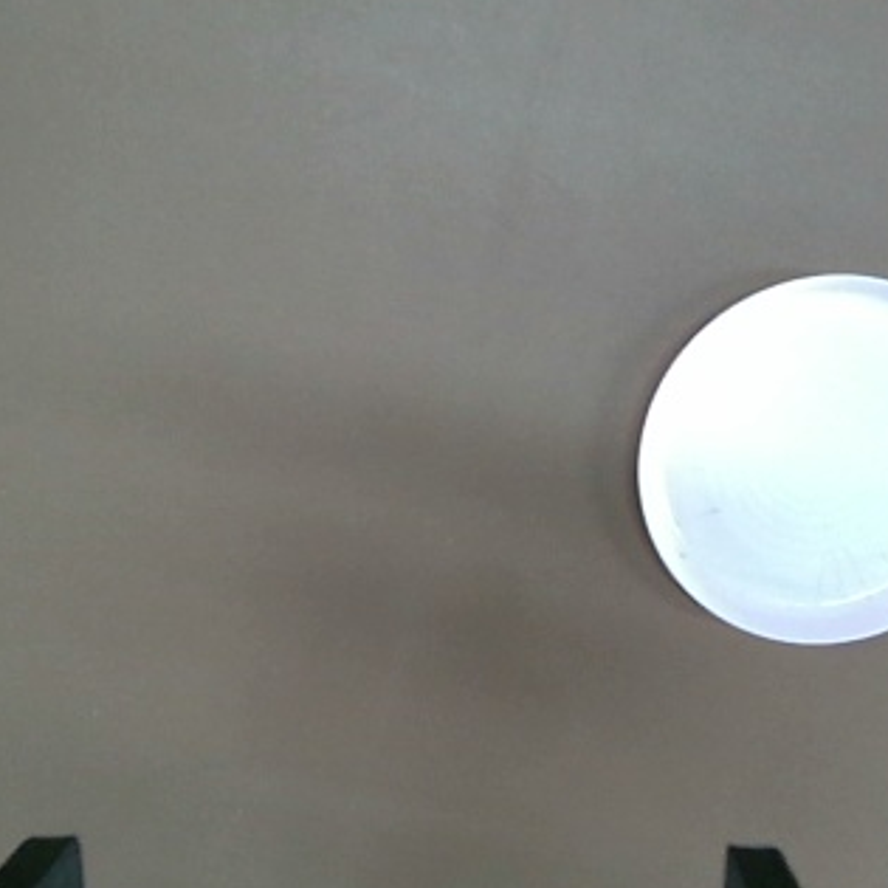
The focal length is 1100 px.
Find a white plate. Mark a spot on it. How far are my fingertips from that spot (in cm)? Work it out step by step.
Where the fingertips would meet: pixel (414, 872), depth ≈ 16.4 cm
White plate: pixel (827, 469), depth ≈ 55.0 cm
Forward = object depth − fingertip depth = 55.0 − 16.4 = 38.6 cm
Right of the fingertips ≈ 18.3 cm
Down from the fingertips ≈ -6.3 cm
Straight-line distance = √(forward² + right² + down²) = √(38.6² + 18.3² + (-6.3)²) = 43.2 cm
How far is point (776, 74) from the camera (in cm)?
50.9
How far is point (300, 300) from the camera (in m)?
0.537
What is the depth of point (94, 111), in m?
0.518
